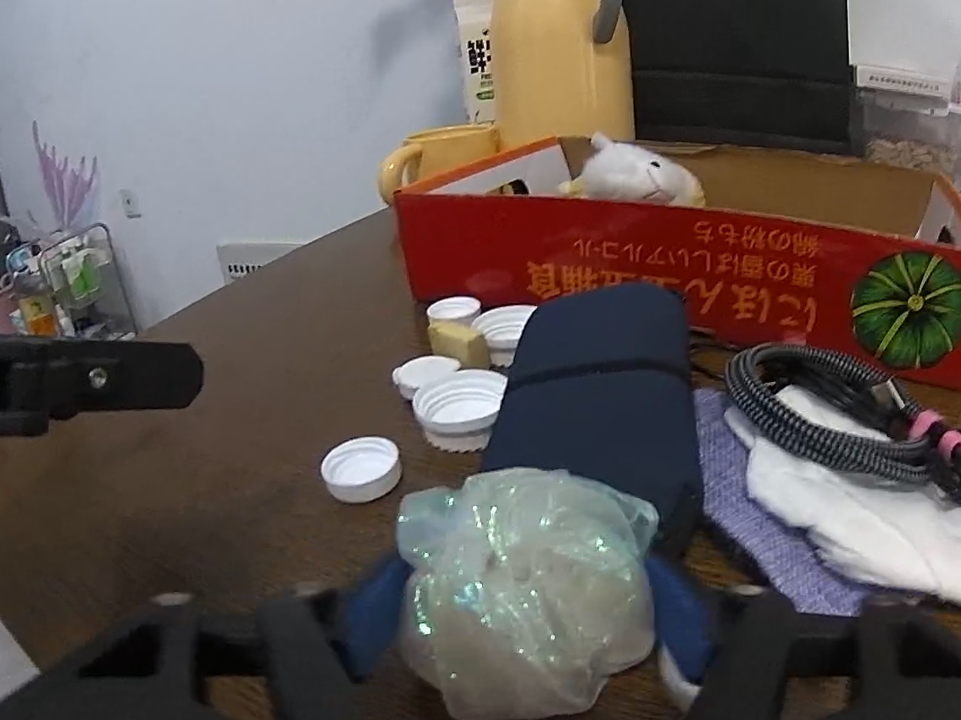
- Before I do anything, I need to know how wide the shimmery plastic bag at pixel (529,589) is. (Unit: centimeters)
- ~4.6 centimeters
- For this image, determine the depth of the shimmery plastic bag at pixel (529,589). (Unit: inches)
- ~4.5 inches
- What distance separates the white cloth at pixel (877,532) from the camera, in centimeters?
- ~15.5 centimeters
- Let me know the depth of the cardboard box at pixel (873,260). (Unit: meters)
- ~0.243 meters
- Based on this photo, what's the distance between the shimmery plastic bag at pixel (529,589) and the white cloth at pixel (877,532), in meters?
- ~0.105 meters
